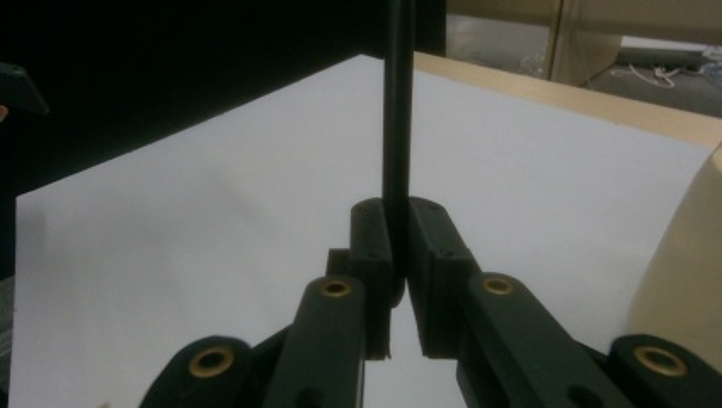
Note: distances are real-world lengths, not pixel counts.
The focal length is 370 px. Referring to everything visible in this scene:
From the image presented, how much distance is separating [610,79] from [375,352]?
209.5cm

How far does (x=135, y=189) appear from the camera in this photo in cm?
39.1

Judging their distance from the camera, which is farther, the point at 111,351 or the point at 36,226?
the point at 36,226

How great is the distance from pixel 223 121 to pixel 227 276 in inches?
10.91

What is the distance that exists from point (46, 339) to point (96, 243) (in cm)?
9.5

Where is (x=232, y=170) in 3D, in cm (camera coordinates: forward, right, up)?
(38.7, -13.4, 3.5)

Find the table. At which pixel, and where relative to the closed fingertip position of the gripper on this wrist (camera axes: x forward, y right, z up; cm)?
[213, 255], offset (18.0, -12.5, -3.5)

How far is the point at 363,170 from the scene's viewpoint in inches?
13.77

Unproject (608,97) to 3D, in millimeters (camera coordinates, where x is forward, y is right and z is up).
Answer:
(416, 281, 121)

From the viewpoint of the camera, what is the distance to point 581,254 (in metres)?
0.236

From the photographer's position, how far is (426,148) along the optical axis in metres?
0.363

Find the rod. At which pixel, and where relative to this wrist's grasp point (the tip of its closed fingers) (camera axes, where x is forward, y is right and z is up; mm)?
(397,102), offset (-35, -1, 28)

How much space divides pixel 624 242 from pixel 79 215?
47.5 cm

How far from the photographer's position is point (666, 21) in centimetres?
119.7

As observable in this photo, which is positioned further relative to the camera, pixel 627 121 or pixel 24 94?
pixel 627 121

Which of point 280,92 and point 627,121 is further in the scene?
point 280,92

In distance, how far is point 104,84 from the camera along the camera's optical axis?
0.685m

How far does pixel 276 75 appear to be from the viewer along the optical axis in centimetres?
91.9

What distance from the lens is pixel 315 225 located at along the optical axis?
300 mm
